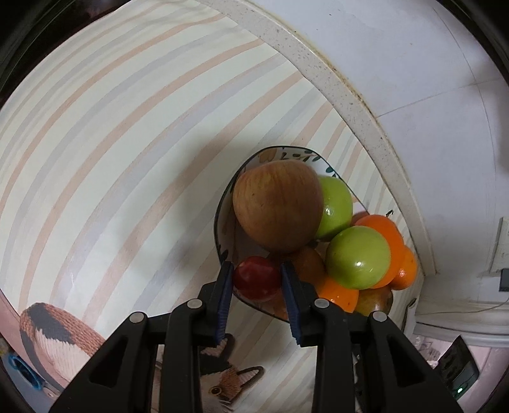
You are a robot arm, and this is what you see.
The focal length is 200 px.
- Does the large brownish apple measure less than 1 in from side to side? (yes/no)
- No
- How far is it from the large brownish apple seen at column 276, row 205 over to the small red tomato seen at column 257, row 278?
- Around 1.7 in
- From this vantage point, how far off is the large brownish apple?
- Around 4.3 in
